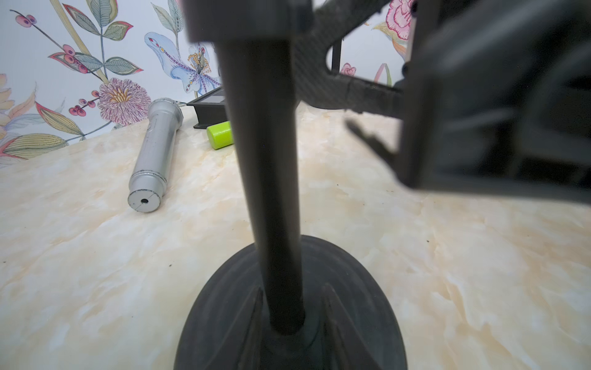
1. lateral delta fingertips to the green cylinder @ 220,137
[1] right 10.0 centimeters [2] left 10.0 centimeters
2
2. How far in the gripper's pointing direction does the green cylinder @ 220,137 lie beyond the fingertips?
[1] 60.2 centimeters [2] 30.6 centimeters [3] 21.8 centimeters [4] 42.9 centimeters
3
3. Please say if the silver microphone @ 148,180 is on the left or right of the tool.
[1] right [2] left
2
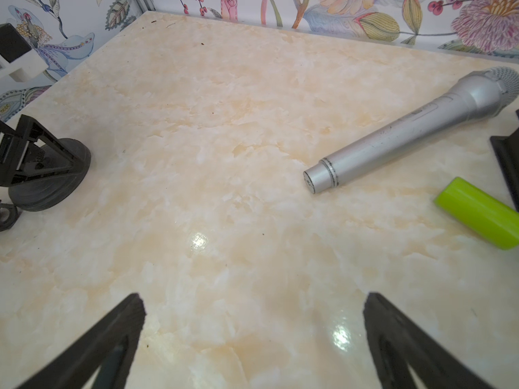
4. lateral delta fingertips to the smooth lime-green cylinder @ 502,226
[1] left 20.4 centimeters [2] right 20.4 centimeters
2
5. How far in the gripper's pointing direction does the smooth lime-green cylinder @ 502,226 lie beyond the fingertips?
[1] 9.1 centimeters [2] 40.3 centimeters [3] 19.1 centimeters
1
6. Please say if the silver microphone @ 489,89 is on the left or right of the tool.
[1] left [2] right
2
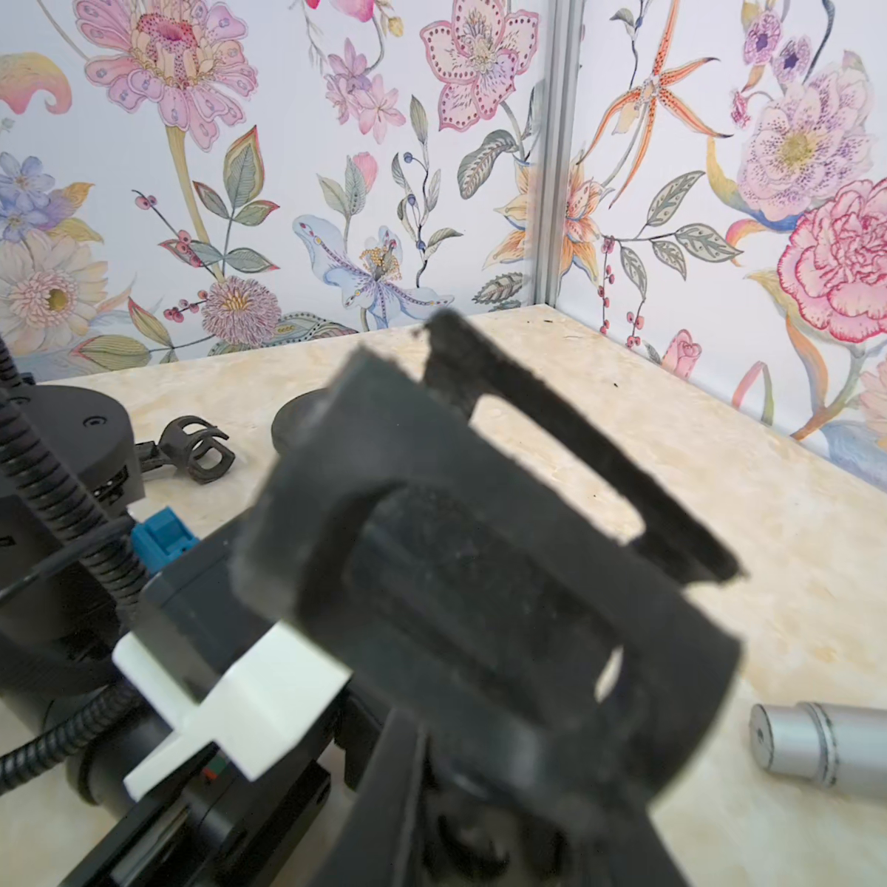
7. lateral delta fingertips to the small black clip @ 180,448
[1] right 24.5 centimeters [2] left 24.5 centimeters
2
8. How far in the gripper's pointing direction does the small black clip @ 180,448 lie beyond the fingertips?
[1] 14.0 centimeters [2] 103.3 centimeters [3] 27.3 centimeters [4] 53.1 centimeters
3
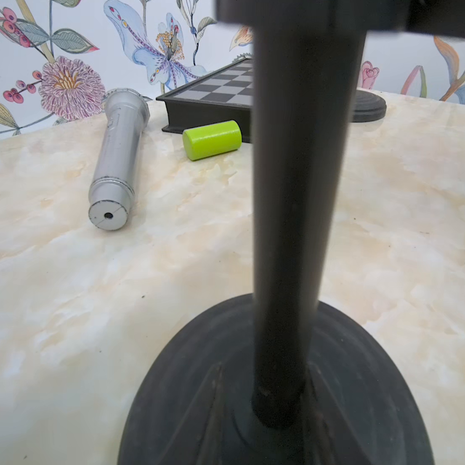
9. lateral delta fingertips to the green cylinder @ 214,139
[1] left 5.4 centimeters [2] right 5.4 centimeters
1
10. How far in the gripper's pointing direction does the green cylinder @ 214,139 lie beyond the fingertips?
[1] 24.7 centimeters [2] 12.7 centimeters
1
